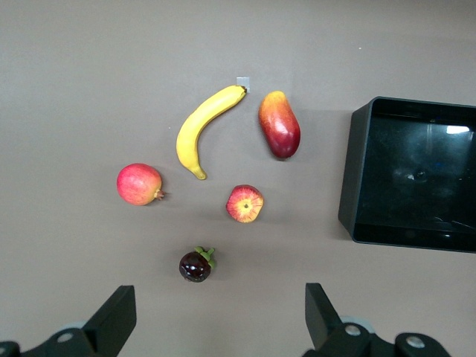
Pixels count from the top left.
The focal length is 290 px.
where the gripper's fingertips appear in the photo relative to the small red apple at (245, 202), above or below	below
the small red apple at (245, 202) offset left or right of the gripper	right: 2 cm
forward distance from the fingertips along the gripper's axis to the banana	37 cm
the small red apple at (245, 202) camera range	51 cm
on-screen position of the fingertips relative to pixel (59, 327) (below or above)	above
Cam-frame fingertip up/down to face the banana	up
